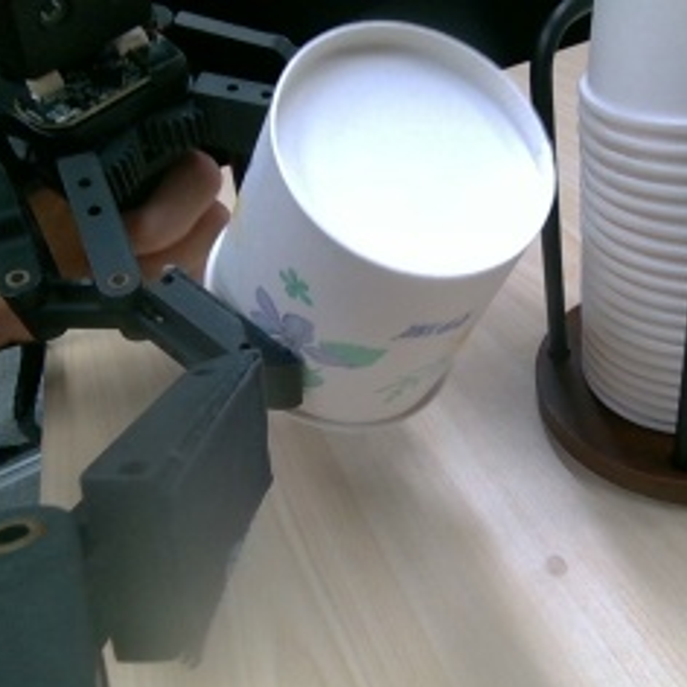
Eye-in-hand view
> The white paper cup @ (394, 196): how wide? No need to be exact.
5 cm
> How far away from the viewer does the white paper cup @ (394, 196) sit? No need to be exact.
11 cm
